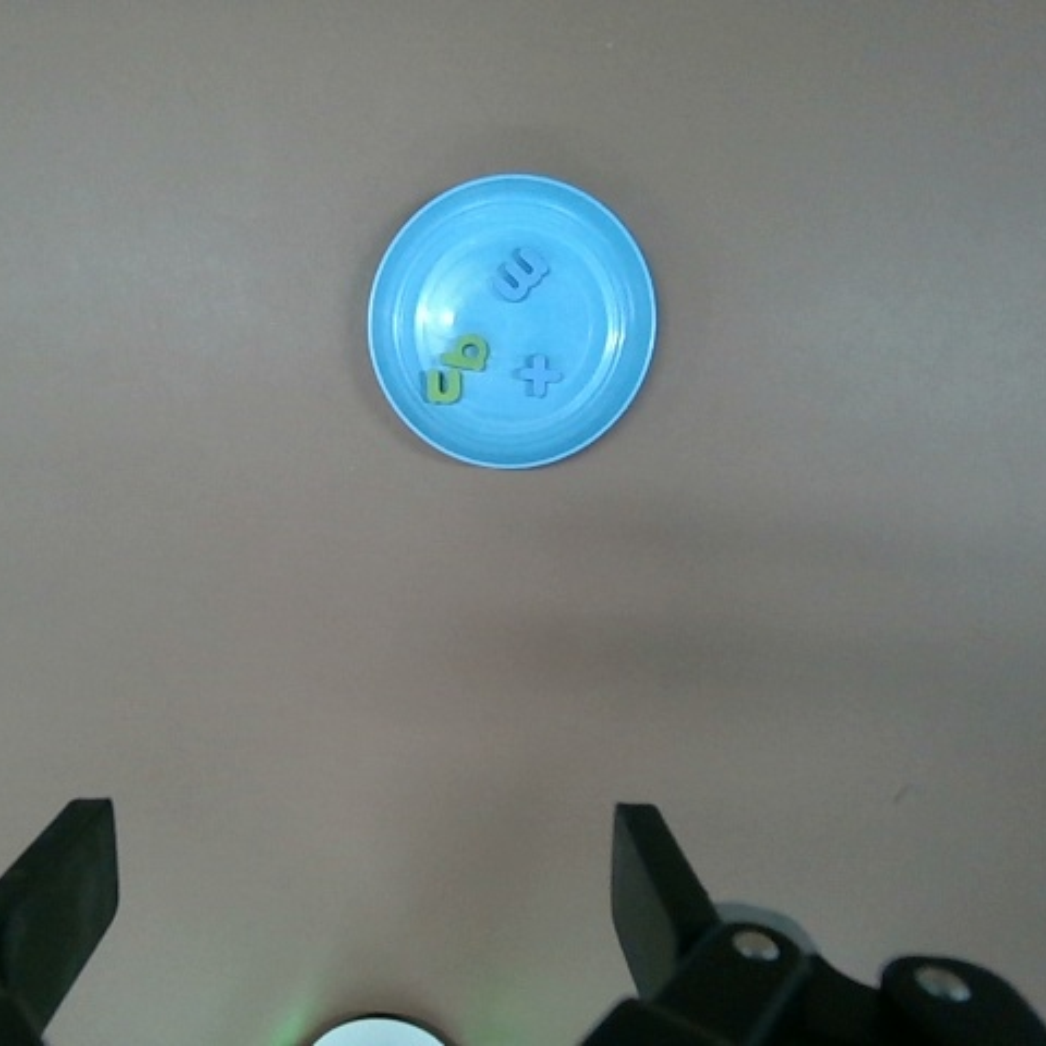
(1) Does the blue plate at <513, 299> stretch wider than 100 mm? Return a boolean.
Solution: true
